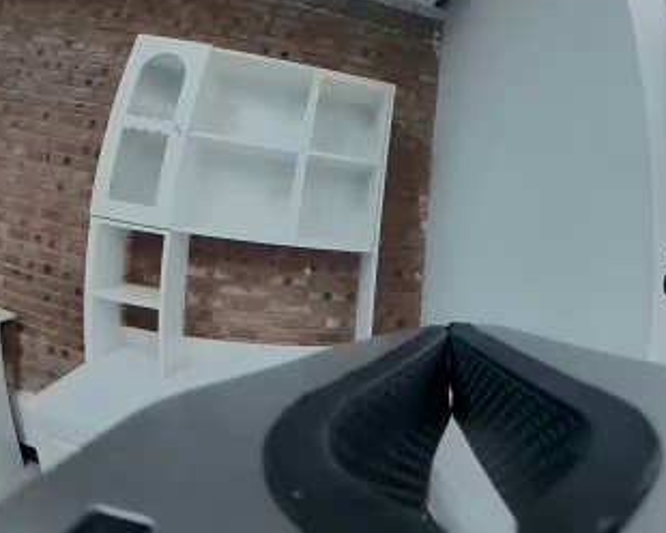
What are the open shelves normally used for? They are used for storing or displaying things such as books.
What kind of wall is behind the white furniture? A brick wall
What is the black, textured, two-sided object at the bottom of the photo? The gripper's fingers
Between the spot at pixel (647, 215) and the cabinet @ (233, 183), which is further from where the shot was taken? The cabinet @ (233, 183).
How far is the spot at pixel (490, 181) from me, looking through this camera? [m] A rough figure will do. 0.94 metres.
